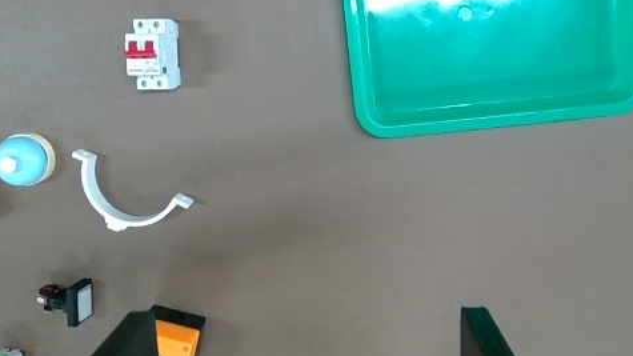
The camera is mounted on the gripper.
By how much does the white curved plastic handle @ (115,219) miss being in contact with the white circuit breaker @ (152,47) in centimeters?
~10.9cm
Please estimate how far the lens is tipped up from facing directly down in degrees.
~15 degrees
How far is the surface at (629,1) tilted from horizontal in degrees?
~52 degrees
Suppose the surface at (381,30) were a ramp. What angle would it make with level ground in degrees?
~0 degrees
